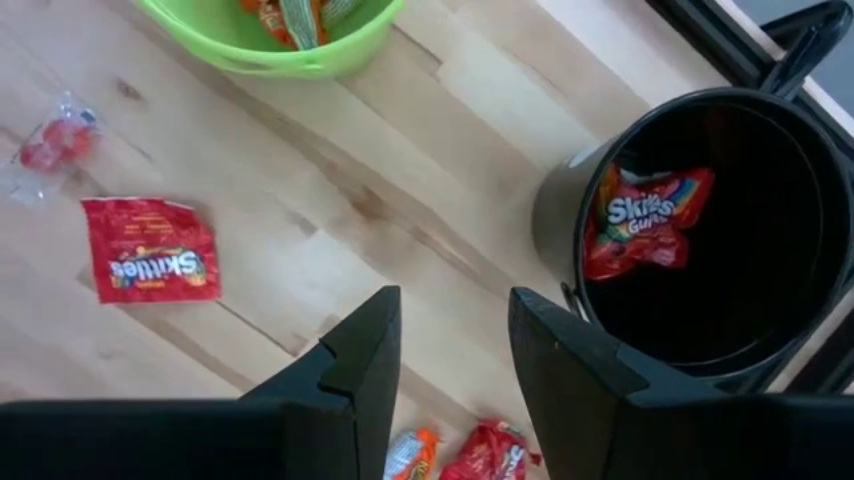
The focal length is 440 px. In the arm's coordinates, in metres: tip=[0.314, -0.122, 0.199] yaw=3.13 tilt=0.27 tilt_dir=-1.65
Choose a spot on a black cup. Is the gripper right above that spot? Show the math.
Black cup: pixel (694, 228)
Going straight down, the gripper lands at: (435, 236)
Error right in the image ≈ 0.177 m
Error up in the image ≈ 0.008 m
Image right, in the arm's axes = (cos(yaw), sin(yaw)) = (cos(3.13), sin(3.13)) = (-1.000, 0.012)
Image up, in the arm's axes = (-sin(yaw), cos(yaw)) = (-0.012, -1.000)
Move = error right × image right + error up × image up = 0.177 × (-1.000, 0.012) + 0.008 × (-0.012, -1.000) = (-0.177, -0.006) m
Goal = tip + move = (0.314, -0.122) + (-0.177, -0.006) = (0.137, -0.128) m
Distance to move = √((-0.177)² + (-0.006)²) = 0.177 m
Lined up (within 0.02 m)? 0.177 ≥ 0.02, so no
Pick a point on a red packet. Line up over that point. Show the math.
Red packet: pixel (646, 219)
Going straight down, the gripper lands at: (435, 236)
Error right in the image ≈ 0.137 m
Error up in the image ≈ 0.015 m
Image right, in the arm's axes = (cos(yaw), sin(yaw)) = (cos(3.13), sin(3.13)) = (-1.000, 0.012)
Image up, in the arm's axes = (-sin(yaw), cos(yaw)) = (-0.012, -1.000)
Move = error right × image right + error up × image up = 0.137 × (-1.000, 0.012) + 0.015 × (-0.012, -1.000) = (-0.137, -0.013) m
Goal = tip + move = (0.314, -0.122) + (-0.137, -0.013) = (0.177, -0.135) m
Distance to move = √((-0.137)² + (-0.013)²) = 0.138 m
Lined up before moving (within 0.02 m)? 0.138 ≥ 0.02, so no
